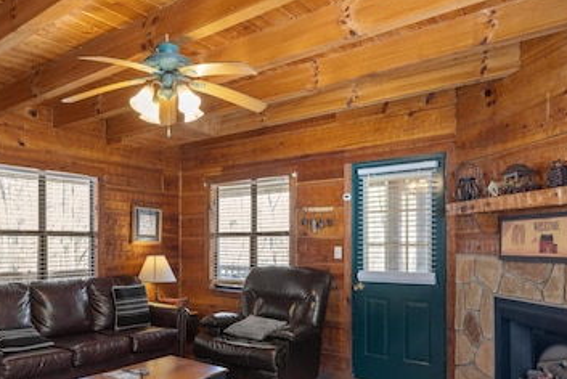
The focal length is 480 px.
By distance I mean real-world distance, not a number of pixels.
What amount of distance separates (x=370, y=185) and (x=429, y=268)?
974 millimetres

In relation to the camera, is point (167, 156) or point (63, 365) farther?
point (167, 156)

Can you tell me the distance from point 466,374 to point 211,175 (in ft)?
11.3

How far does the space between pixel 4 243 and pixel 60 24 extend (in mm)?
2298

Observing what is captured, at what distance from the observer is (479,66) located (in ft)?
12.3

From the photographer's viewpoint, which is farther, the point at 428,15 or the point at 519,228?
the point at 519,228

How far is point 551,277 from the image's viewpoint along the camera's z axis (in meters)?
3.19

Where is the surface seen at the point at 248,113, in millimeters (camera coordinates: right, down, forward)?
(-386, -760, 4984)

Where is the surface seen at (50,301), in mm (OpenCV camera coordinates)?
(-2166, 1032, 4102)

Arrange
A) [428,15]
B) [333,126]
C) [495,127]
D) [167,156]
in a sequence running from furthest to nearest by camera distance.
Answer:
1. [167,156]
2. [333,126]
3. [495,127]
4. [428,15]

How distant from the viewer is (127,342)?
4020 millimetres

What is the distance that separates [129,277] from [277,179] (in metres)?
1.96

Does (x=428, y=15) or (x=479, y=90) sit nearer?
(x=428, y=15)

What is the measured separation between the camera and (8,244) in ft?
13.9

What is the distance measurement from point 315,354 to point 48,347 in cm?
236

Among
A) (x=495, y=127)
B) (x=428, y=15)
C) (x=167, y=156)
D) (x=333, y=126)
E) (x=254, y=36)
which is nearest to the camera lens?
(x=428, y=15)

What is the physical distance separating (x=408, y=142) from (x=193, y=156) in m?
2.65

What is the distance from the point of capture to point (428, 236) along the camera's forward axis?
4478mm

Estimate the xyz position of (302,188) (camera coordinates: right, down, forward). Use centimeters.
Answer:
(18, 1, 517)

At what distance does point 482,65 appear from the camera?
375cm

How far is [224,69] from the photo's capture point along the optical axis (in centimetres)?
253

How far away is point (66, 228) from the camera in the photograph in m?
4.76

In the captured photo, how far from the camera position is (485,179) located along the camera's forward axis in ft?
12.9
